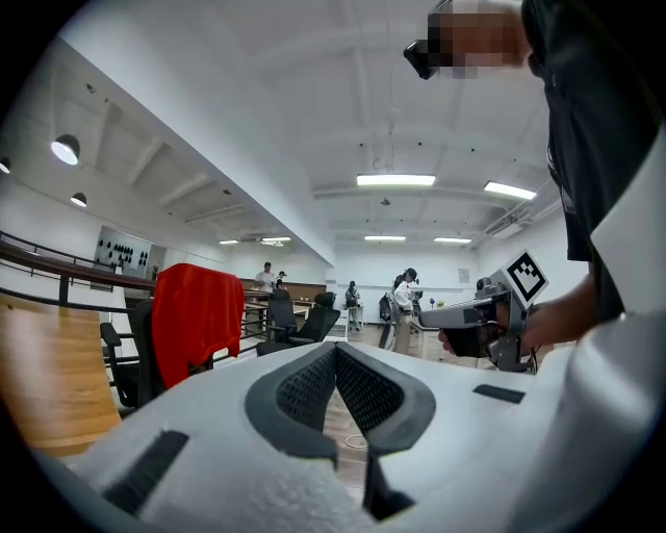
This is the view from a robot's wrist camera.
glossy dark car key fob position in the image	no glossy dark car key fob in this image
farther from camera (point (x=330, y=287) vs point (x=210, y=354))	point (x=330, y=287)
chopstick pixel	can't see any chopstick
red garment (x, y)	(x=195, y=315)
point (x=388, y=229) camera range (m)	5.07
